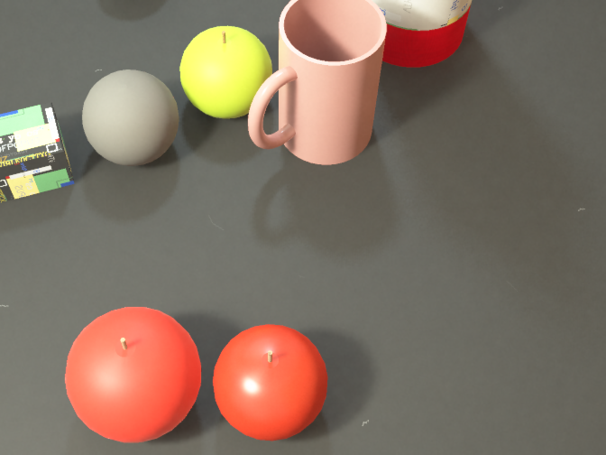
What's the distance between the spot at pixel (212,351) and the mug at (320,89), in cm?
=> That's roughly 18.2cm.
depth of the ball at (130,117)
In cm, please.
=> Looks like 59.8cm.
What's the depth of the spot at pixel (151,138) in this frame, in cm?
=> The spot at pixel (151,138) sits about 60.8cm away.
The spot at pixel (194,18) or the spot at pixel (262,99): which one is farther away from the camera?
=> The spot at pixel (194,18) is the more distant one.
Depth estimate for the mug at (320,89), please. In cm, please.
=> I'd say 58.6cm.
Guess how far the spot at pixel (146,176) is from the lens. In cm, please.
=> Its depth is about 64.5cm.
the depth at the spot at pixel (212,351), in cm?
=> It's roughly 57.4cm from the lens.
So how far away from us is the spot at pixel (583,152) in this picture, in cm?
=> Roughly 66.6cm from the viewpoint.
